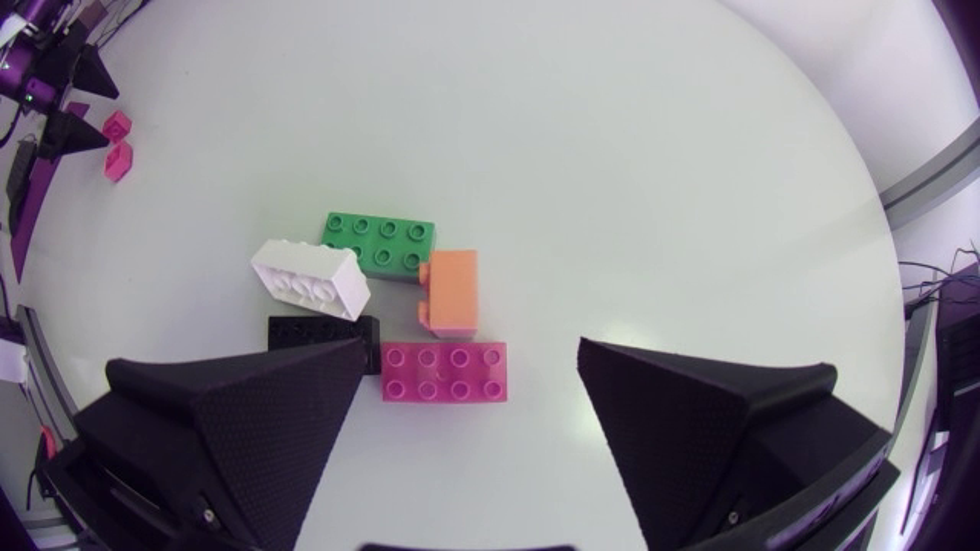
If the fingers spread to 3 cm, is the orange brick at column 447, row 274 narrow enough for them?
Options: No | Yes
Yes
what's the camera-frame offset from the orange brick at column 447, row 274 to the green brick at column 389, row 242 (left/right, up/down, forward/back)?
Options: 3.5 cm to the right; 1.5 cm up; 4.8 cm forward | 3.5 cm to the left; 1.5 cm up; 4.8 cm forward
3.5 cm to the left; 1.5 cm up; 4.8 cm forward
